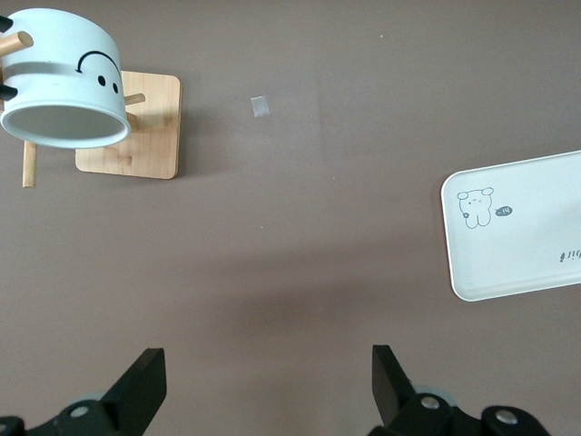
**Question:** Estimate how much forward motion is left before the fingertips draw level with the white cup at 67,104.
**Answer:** That'd be 119 mm.

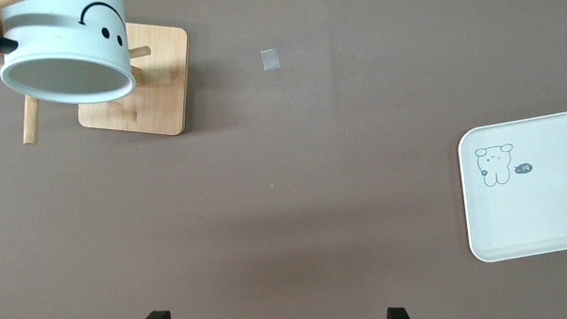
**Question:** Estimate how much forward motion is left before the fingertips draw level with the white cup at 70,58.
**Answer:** That'd be 119 mm.

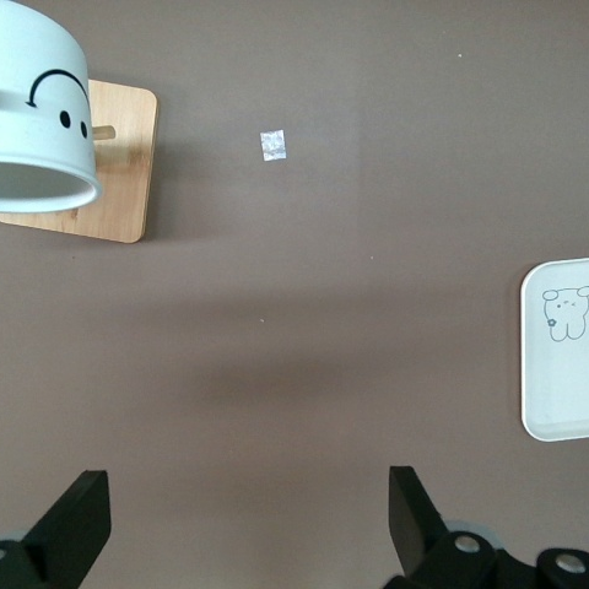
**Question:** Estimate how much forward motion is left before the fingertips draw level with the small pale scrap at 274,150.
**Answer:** That'd be 362 mm.

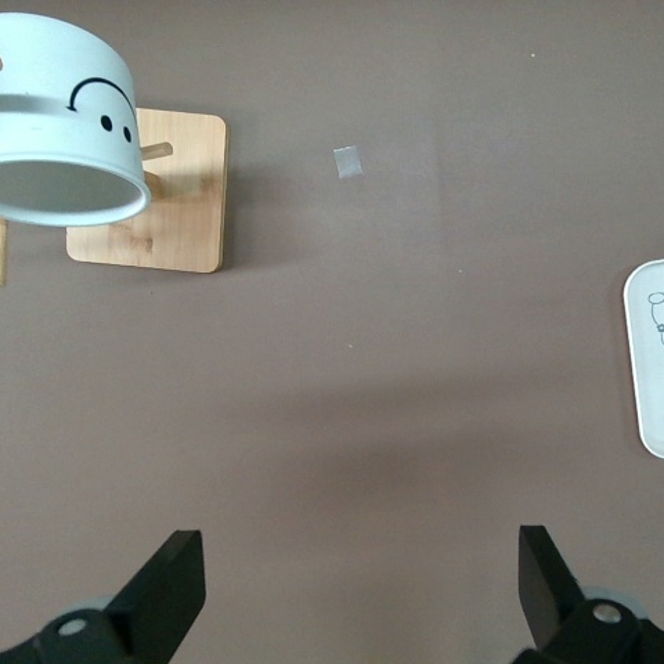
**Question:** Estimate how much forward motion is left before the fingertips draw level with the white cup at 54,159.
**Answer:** That'd be 118 mm.

